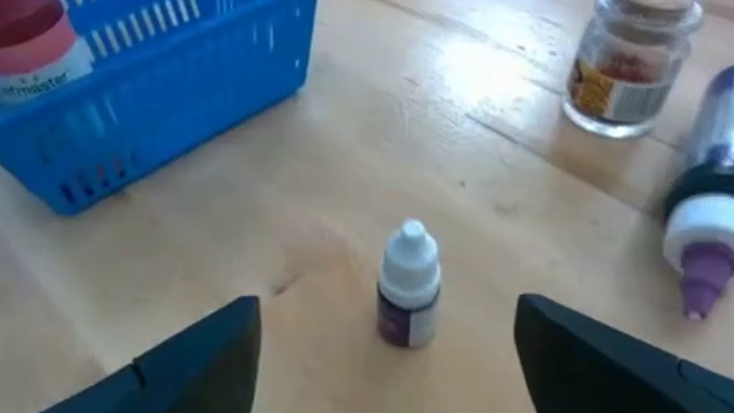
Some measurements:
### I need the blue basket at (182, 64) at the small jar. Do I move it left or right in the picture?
right

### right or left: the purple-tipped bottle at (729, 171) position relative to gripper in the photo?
right

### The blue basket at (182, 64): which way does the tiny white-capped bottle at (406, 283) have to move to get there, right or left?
left

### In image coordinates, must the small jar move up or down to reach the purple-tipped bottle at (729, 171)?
down

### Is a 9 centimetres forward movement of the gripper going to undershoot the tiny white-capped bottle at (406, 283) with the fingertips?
No

